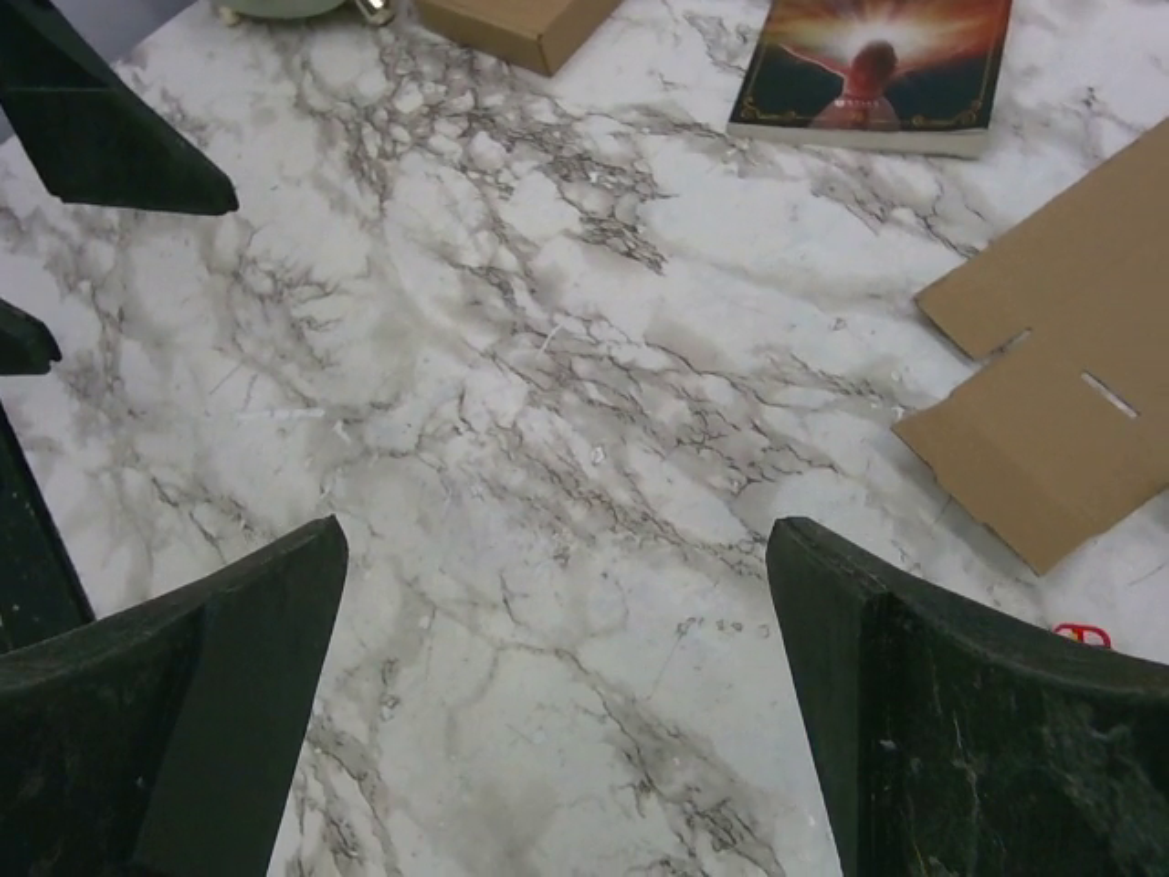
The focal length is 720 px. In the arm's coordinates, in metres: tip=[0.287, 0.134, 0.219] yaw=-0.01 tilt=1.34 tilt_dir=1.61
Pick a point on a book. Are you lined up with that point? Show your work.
Book: at (863, 73)
Going straight down, the gripper lands at: (662, 672)
Error right in the image: about 0.144 m
Error up in the image: about 0.335 m
Image right, in the arm's axes = (cos(yaw), sin(yaw)) = (cos(-0.01), sin(-0.01)) = (1.000, -0.010)
Image up, in the arm's axes = (-sin(yaw), cos(yaw)) = (0.010, 1.000)
Move = error right * image right + error up * image up = 0.144 * (1.000, -0.010) + 0.335 * (0.010, 1.000) = (0.147, 0.334) m
New position = tip + move = (0.287, 0.134) + (0.147, 0.334) = (0.434, 0.468) m
Distance to move = sqrt(0.147^2 + 0.334^2) = 0.365 m
Lined up (within 0.02 m)? 0.365 >= 0.02, so no
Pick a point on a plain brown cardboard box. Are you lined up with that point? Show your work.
Plain brown cardboard box: at (1045, 457)
Going straight down, the gripper lands at: (662, 672)
Error right in the image: about 0.183 m
Error up in the image: about 0.086 m
Image right, in the arm's axes = (cos(yaw), sin(yaw)) = (cos(-0.01), sin(-0.01)) = (1.000, -0.010)
Image up, in the arm's axes = (-sin(yaw), cos(yaw)) = (0.010, 1.000)
Move = error right * image right + error up * image up = 0.183 * (1.000, -0.010) + 0.086 * (0.010, 1.000) = (0.184, 0.084) m
New position = tip + move = (0.287, 0.134) + (0.184, 0.084) = (0.471, 0.218) m
Distance to move = sqrt(0.184^2 + 0.084^2) = 0.202 m
Lined up (within 0.02 m)? 0.202 >= 0.02, so no
